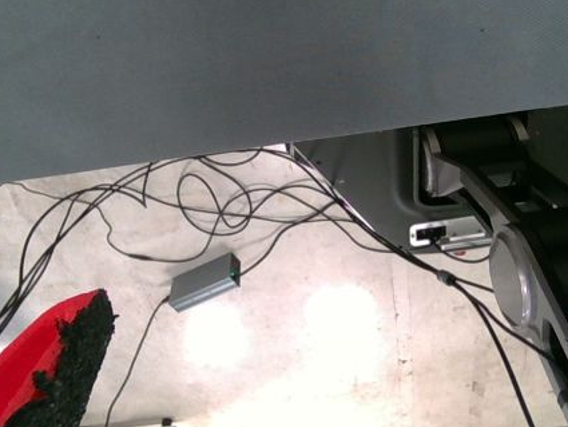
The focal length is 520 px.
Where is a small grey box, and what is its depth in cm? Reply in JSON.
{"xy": [215, 276], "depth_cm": 139.0}
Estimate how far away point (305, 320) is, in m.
1.615
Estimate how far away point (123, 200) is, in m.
1.310
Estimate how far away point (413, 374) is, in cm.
181.4
